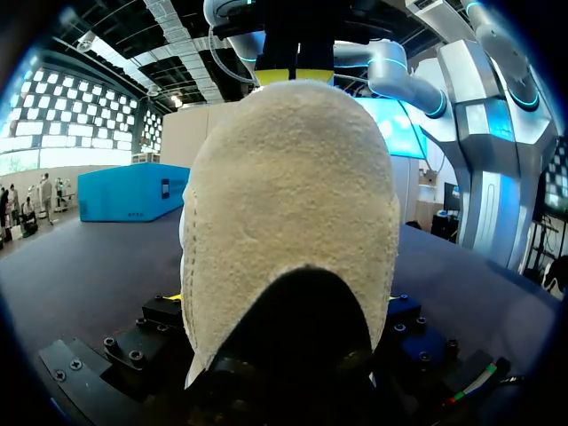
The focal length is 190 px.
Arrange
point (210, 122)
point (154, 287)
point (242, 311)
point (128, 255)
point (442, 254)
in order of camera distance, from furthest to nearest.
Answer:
1. point (210, 122)
2. point (442, 254)
3. point (128, 255)
4. point (154, 287)
5. point (242, 311)

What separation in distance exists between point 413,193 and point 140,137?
720.5 cm

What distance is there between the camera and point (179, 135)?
7.010 feet

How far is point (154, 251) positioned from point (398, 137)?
2.025m

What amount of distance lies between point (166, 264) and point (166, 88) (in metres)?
6.650

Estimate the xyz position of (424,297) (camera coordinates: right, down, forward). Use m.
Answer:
(0.137, 0.077, 0.130)

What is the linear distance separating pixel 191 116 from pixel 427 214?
3657mm

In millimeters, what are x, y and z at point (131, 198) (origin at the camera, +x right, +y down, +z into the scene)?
(-362, -46, 343)

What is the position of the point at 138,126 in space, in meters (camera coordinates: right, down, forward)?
(-4.627, -2.916, 4.152)

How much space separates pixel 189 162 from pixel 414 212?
338.2 cm

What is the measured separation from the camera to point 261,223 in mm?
54

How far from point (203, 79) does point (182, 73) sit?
76.9 centimetres

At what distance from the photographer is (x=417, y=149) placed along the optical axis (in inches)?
55.40

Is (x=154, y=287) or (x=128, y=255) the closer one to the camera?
(x=154, y=287)

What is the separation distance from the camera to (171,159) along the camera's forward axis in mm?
2215

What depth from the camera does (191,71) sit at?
331.7cm

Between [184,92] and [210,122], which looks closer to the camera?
[210,122]

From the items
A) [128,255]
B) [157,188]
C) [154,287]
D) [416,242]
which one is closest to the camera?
[154,287]

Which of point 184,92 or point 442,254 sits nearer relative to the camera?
point 442,254

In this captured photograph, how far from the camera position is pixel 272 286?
0.166 ft

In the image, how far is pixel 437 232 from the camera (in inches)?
70.70

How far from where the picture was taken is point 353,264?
0.176ft

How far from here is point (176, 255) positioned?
0.708 ft
